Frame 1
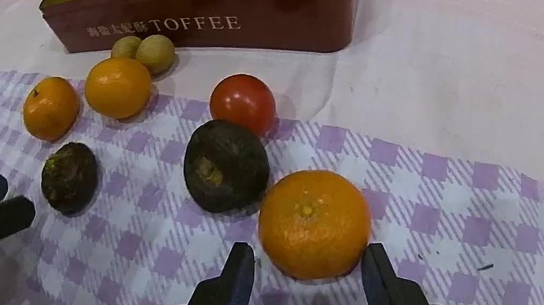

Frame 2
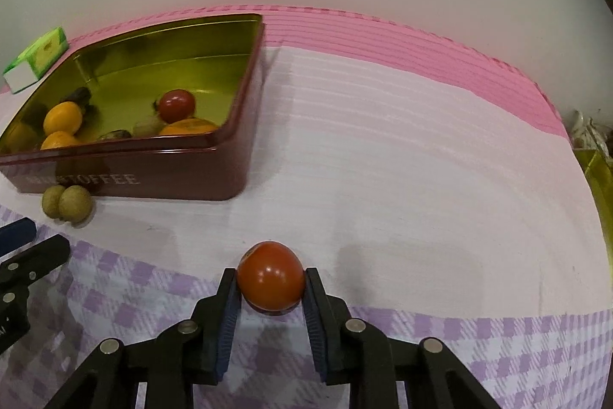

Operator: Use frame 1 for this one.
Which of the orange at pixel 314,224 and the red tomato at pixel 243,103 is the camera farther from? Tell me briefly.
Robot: The red tomato is the more distant one.
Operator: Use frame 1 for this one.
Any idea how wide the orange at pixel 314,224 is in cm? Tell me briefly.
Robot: Looks like 4.2 cm.
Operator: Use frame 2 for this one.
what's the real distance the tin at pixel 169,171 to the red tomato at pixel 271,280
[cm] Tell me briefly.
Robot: Close to 7.8 cm.
